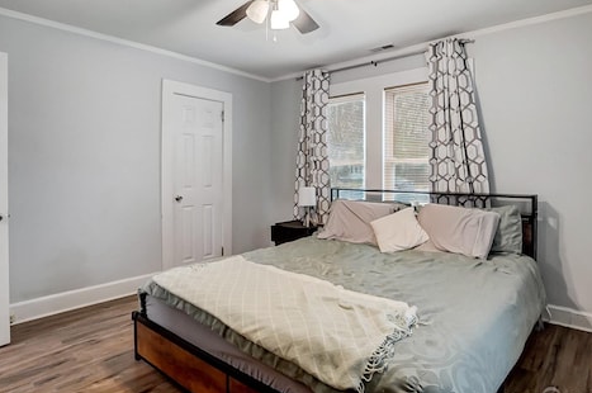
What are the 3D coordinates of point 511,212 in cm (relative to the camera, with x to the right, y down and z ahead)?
(171, 12, 273)

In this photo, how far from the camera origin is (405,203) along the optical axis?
3.47 meters

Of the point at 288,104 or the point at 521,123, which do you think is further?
the point at 288,104

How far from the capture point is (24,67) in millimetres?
3036

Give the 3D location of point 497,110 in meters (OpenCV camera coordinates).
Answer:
(1.78, -0.76, 2.98)

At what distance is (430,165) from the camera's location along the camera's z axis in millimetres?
3300

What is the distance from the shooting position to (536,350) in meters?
2.45

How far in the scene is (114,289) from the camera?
3.69 meters

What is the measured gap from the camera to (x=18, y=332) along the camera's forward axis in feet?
9.92

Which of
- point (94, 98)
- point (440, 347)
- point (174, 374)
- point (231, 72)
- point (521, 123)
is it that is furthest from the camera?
point (231, 72)

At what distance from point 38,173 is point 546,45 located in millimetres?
4362

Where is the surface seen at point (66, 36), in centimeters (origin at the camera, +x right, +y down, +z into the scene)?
(-200, -142, 319)

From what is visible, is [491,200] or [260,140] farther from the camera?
[260,140]

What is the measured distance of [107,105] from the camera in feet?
11.5

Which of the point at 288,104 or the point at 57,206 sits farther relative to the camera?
the point at 288,104

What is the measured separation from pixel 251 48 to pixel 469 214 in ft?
8.63

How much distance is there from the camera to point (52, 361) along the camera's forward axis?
8.46 feet

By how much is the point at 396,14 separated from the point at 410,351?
8.10 feet

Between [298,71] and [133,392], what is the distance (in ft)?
12.0

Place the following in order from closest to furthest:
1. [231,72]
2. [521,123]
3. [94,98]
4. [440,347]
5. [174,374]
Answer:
1. [440,347]
2. [174,374]
3. [521,123]
4. [94,98]
5. [231,72]

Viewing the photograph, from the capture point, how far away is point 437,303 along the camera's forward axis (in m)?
1.83

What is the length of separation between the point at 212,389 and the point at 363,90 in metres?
3.12

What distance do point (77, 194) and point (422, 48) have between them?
11.5ft
